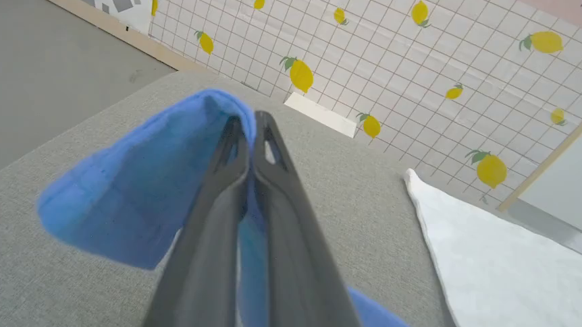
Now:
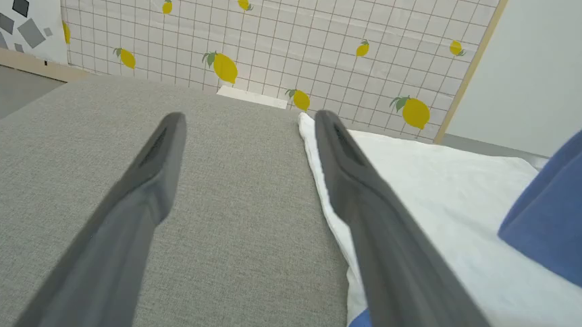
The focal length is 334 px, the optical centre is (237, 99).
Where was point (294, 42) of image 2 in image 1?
[381, 68]
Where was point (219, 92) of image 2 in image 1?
[289, 99]
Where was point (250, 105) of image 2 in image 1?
[348, 141]
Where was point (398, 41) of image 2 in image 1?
[496, 94]
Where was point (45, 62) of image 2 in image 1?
[127, 28]
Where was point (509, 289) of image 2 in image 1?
out of view
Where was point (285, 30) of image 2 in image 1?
[375, 53]
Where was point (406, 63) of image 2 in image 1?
[498, 118]
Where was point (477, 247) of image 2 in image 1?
out of view
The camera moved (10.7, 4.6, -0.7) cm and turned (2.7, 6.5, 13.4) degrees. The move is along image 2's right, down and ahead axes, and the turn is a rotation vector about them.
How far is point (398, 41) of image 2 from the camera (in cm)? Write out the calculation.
Same point in image 1: (496, 94)
Lens distortion: too large to triangulate
Depth ≈ 92.7 cm
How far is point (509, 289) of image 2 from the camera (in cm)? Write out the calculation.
Same point in image 1: out of view, so can't triangulate
Depth ≈ 27.6 cm
